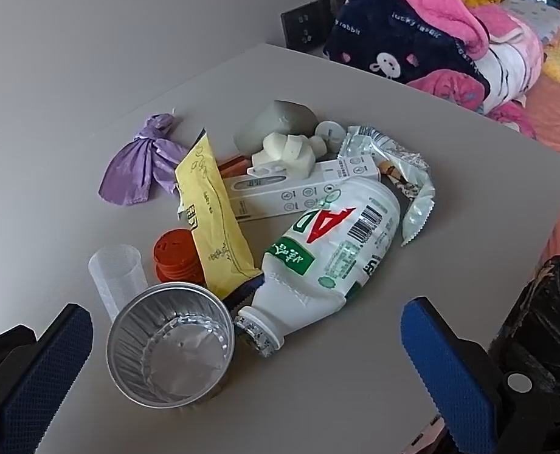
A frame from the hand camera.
Is the foil cup at (171, 354) set back farther from the camera than point (226, 138)? Reply YES or NO.

NO.

Find the real distance, not the image one, between point (452, 164) and the white bottle at (331, 260).

About 169 millimetres.

What depth would a depth sensor at the camera report for the white bottle at (331, 260)?

About 237 millimetres.

Compared with point (160, 204), is point (456, 318) farther from the camera? Reply YES or NO.

NO.

Point (327, 14) vs point (33, 267): how much deeper into the scene is the first?

About 301 millimetres.

Which of point (452, 164) and point (519, 77) is at the front, depth-wise?

Point (452, 164).

What's the distance between point (456, 318) and the foil cup at (171, 354)?

About 194 millimetres.

